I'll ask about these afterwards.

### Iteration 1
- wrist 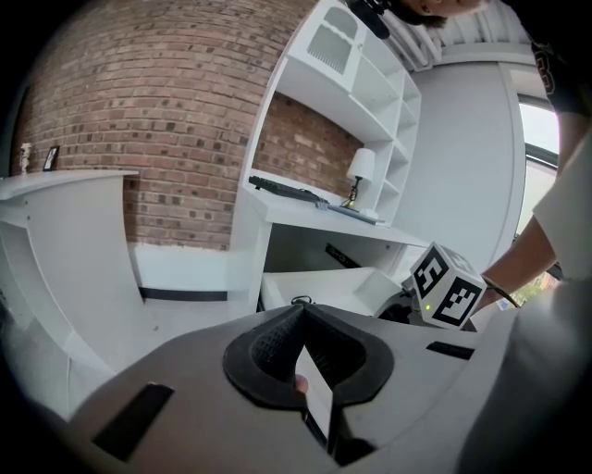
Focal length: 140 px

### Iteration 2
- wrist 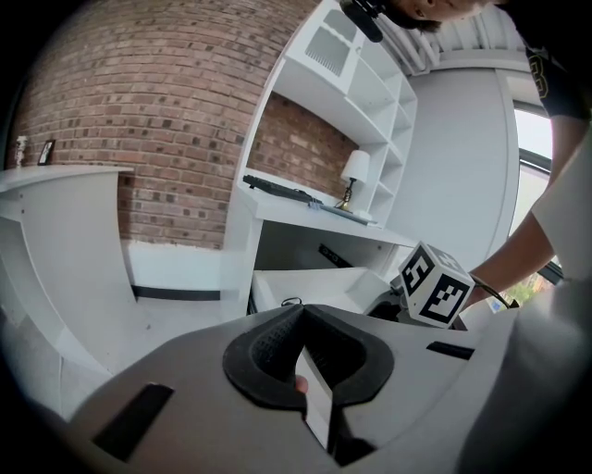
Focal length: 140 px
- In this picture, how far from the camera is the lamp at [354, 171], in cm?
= 71.3
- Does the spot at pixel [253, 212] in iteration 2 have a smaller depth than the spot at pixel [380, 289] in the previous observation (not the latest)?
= yes
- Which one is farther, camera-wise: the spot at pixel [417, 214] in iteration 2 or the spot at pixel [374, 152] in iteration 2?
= spot at pixel [417, 214] in iteration 2
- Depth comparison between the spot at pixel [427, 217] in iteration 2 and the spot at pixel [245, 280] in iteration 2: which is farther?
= spot at pixel [427, 217] in iteration 2
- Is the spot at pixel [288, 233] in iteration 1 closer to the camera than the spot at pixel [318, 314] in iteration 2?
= no
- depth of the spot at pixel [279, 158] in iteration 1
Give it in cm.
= 71.9
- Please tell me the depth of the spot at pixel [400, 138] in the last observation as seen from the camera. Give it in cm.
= 81.4
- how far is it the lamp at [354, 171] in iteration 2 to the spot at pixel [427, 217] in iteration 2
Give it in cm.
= 75.1
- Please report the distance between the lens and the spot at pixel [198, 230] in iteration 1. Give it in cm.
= 66.5
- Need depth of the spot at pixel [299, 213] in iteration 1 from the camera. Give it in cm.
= 14.7
